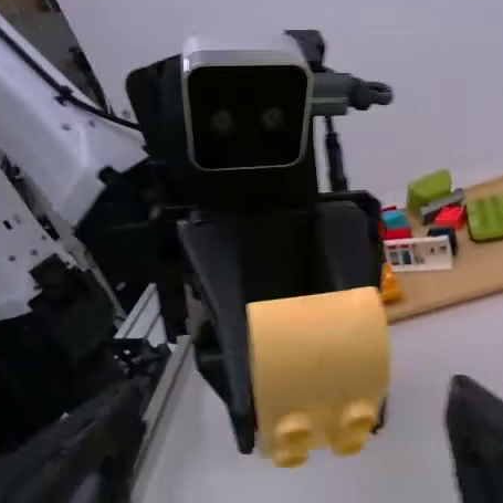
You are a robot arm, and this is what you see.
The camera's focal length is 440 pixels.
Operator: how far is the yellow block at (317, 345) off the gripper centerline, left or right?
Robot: 0.2 inches to the right or so.
